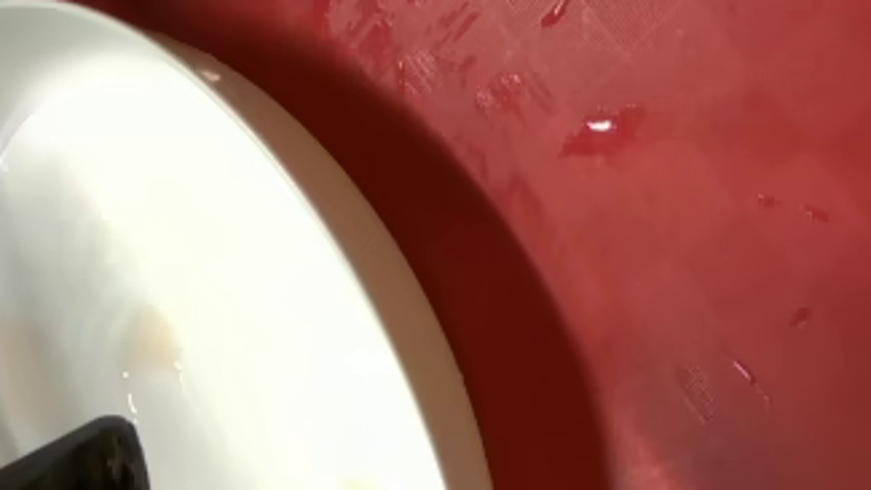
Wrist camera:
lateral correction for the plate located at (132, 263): left
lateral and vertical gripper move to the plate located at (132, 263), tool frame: left by 90 millimetres, down by 26 millimetres
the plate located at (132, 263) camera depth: 179 millimetres
